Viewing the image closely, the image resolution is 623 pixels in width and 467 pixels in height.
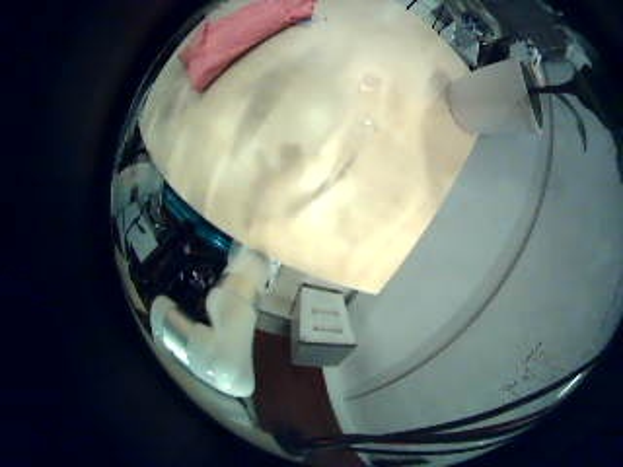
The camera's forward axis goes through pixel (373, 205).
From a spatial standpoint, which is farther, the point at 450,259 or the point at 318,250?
the point at 450,259

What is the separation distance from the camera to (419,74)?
26.9 centimetres

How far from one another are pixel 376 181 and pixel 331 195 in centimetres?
9.8

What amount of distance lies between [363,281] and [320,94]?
1.463 feet

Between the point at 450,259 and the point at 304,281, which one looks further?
the point at 304,281

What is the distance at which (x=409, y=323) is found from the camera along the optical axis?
26.63 inches

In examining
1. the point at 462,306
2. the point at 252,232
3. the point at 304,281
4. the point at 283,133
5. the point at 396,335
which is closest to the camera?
the point at 283,133

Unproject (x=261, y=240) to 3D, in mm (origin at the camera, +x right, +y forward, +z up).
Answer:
(-237, 257, -74)

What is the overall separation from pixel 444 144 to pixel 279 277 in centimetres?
139.9

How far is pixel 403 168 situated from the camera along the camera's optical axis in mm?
321

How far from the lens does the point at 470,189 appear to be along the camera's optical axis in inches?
30.54

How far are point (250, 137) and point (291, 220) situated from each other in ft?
0.600

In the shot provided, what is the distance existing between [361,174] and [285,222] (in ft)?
0.605

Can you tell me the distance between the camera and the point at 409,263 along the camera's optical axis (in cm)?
89.4

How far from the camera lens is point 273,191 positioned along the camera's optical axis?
0.245 meters

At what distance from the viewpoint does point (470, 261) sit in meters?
0.610

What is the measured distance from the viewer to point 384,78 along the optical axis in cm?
25.1

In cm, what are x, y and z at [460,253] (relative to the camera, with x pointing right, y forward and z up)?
(45.0, 66.9, -25.1)

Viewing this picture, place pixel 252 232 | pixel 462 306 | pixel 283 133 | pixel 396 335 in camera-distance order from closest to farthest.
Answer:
1. pixel 283 133
2. pixel 252 232
3. pixel 462 306
4. pixel 396 335

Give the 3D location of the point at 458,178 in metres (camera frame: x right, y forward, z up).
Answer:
(0.559, 0.875, 0.182)

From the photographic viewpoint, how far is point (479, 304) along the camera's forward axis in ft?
1.555

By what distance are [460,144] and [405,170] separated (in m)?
0.198

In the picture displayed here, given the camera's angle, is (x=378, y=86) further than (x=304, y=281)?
No
